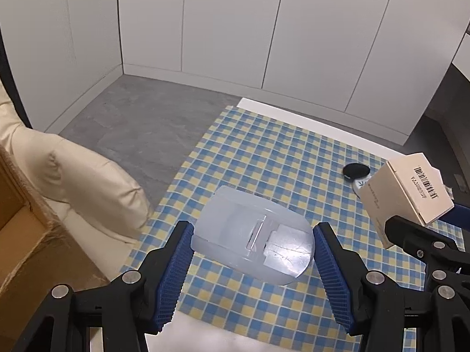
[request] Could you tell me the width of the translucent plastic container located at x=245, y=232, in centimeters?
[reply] 3.5
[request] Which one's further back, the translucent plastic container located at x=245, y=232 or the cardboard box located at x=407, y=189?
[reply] cardboard box
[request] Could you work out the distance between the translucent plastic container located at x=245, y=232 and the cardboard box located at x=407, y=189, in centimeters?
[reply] 10.8
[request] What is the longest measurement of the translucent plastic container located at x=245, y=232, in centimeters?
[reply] 5.5
